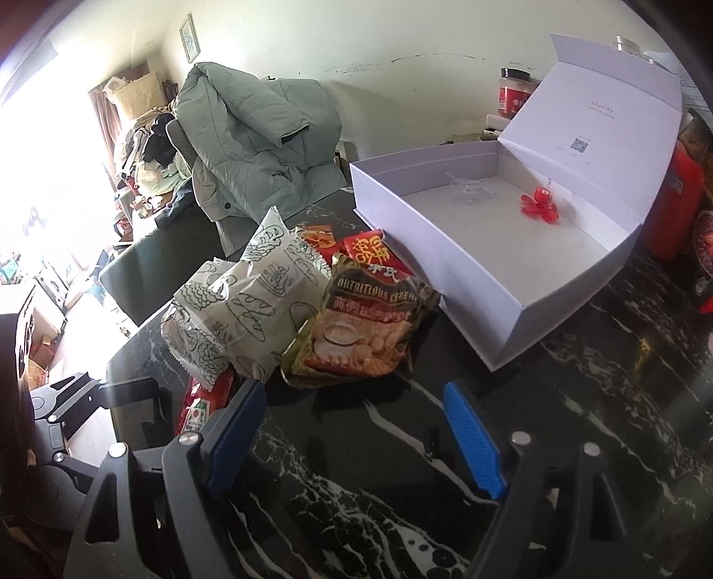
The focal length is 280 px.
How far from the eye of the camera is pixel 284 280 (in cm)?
15.4

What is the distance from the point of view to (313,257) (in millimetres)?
188

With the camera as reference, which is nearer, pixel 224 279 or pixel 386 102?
pixel 224 279

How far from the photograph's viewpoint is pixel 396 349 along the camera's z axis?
140 mm

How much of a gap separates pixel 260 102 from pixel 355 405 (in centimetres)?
79.2

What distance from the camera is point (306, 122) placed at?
0.636 meters

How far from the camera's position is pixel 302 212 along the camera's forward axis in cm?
31.4

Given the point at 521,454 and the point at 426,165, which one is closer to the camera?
the point at 521,454

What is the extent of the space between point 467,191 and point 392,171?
0.323ft

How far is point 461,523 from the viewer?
99mm

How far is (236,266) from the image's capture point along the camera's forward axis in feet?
0.491

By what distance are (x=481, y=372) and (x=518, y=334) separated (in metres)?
0.037

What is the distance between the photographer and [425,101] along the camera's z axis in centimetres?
52.1

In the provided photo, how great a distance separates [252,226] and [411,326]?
0.702 meters

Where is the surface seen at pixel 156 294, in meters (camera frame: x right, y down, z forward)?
(-0.731, -0.051, 0.819)

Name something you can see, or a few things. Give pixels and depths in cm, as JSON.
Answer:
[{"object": "white box", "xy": [469, 275], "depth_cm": 14.3}, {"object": "small red ornament", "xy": [538, 202], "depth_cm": 24.1}]

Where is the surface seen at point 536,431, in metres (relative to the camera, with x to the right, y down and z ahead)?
(0.106, 0.071, 0.121)

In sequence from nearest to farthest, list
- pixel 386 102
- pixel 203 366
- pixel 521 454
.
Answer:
pixel 521 454 < pixel 203 366 < pixel 386 102
